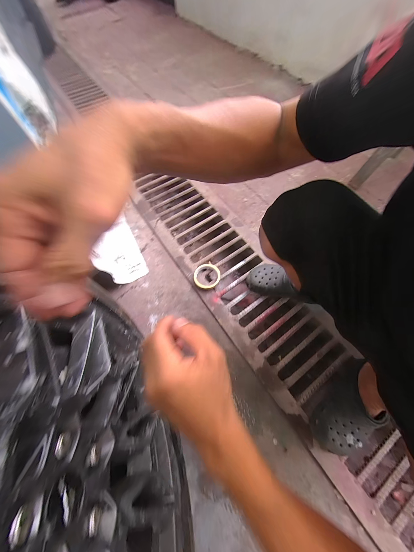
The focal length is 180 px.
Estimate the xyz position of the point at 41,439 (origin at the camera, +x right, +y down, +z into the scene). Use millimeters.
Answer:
(-198, 195, 216)

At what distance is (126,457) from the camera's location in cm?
31.8

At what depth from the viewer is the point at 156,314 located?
0.61m

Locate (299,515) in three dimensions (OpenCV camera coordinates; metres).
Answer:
(0.080, 0.207, 0.156)

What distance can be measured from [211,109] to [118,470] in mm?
550

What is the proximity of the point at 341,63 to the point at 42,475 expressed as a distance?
1.87 metres

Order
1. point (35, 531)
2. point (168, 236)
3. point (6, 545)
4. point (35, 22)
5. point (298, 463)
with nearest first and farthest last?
1. point (6, 545)
2. point (35, 531)
3. point (298, 463)
4. point (168, 236)
5. point (35, 22)

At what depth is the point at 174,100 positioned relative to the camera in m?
1.25

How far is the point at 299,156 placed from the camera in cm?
24.9

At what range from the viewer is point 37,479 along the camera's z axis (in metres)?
0.20

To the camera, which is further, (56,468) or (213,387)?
(56,468)

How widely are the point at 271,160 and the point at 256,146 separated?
0.04m

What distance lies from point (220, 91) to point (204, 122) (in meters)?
1.53

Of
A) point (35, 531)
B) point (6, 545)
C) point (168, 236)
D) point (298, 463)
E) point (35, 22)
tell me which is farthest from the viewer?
point (35, 22)

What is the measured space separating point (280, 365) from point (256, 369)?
2.91 inches

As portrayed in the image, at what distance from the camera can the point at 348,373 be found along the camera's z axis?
1.728ft

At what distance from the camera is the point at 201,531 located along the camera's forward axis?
0.43m

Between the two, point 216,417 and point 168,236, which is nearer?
point 216,417

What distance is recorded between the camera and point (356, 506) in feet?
1.39

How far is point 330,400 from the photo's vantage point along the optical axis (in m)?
0.49

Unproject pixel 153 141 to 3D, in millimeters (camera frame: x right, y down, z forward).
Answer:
(-46, -116, 155)

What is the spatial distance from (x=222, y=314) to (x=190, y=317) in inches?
4.34
